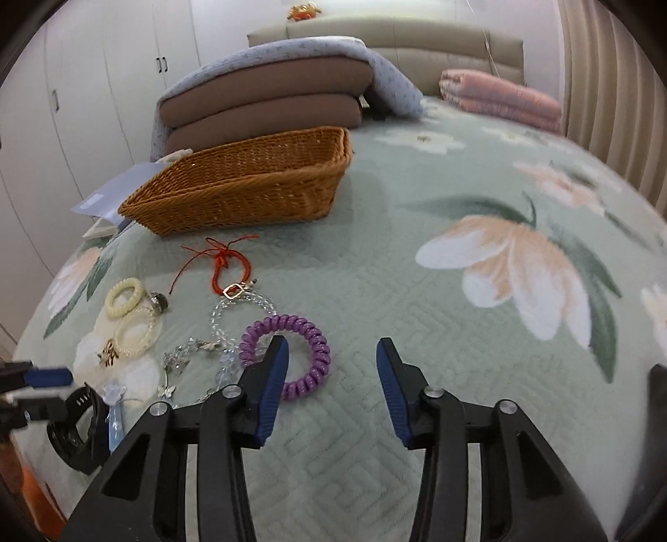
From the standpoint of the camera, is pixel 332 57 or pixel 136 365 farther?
pixel 332 57

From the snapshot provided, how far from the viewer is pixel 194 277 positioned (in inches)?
8.45

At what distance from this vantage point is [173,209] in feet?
0.74

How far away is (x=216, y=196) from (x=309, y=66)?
1.760 feet

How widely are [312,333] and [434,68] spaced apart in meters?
1.75

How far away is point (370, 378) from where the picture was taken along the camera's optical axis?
13.5 centimetres

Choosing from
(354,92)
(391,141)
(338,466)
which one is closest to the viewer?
(338,466)

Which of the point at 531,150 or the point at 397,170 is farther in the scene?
the point at 531,150

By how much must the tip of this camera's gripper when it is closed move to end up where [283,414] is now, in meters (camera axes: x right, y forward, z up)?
(-0.028, -0.005, -0.038)

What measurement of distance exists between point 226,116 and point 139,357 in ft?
2.17

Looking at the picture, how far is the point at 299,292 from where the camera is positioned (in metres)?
0.19

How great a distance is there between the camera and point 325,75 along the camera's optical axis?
0.50 meters

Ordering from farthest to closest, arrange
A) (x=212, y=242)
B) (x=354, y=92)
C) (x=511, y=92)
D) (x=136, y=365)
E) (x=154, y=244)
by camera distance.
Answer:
(x=511, y=92), (x=354, y=92), (x=154, y=244), (x=212, y=242), (x=136, y=365)

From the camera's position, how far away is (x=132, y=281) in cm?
21.5

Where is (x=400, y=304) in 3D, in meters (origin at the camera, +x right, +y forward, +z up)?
(0.046, 0.170, -0.019)

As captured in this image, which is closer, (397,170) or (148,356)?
(148,356)

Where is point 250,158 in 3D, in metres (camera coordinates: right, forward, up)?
(-0.124, 0.343, 0.180)

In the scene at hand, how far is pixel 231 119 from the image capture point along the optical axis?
0.56m

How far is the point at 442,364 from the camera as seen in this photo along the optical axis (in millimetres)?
135

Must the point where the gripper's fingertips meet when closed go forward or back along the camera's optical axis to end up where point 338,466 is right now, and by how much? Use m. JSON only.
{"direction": "back", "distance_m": 0.027}

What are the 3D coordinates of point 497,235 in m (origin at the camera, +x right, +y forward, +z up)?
(0.163, 0.212, 0.042)

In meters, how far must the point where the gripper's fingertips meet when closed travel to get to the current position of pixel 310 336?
0.02

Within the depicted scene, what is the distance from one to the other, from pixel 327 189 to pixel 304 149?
159 mm

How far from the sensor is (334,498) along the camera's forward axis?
9.0cm

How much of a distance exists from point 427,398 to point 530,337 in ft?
0.40

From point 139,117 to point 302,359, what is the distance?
1.68m

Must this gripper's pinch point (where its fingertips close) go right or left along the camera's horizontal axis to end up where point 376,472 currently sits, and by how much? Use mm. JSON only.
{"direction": "right", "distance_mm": 20}
